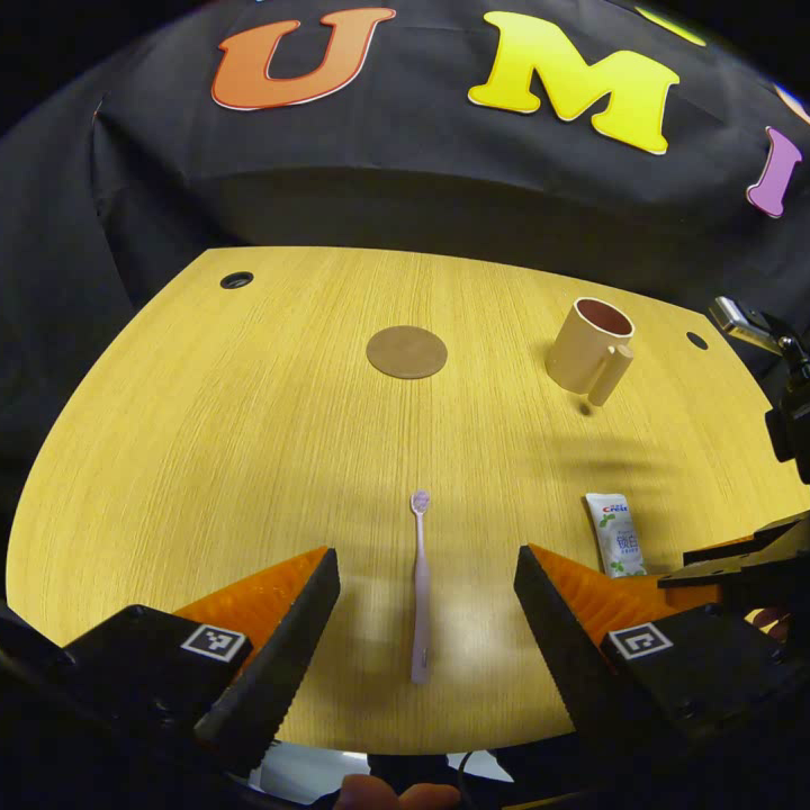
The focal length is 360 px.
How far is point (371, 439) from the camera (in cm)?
31.4
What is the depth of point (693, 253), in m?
0.522
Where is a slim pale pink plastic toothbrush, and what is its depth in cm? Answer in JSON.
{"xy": [421, 585], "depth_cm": 23.1}
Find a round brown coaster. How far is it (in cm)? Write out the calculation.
Position in the image: (406, 351)
Endpoints: (366, 352), (448, 352)
Size in the image = 448 − 366 = 82 px
True size ≈ 9.3 cm
Depth = focal length × true size ÷ size in the image = 360 × 9.3 ÷ 82 = 40.8 cm
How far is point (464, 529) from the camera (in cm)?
26.9
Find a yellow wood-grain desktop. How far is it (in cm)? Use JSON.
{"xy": [223, 450], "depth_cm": 28.1}
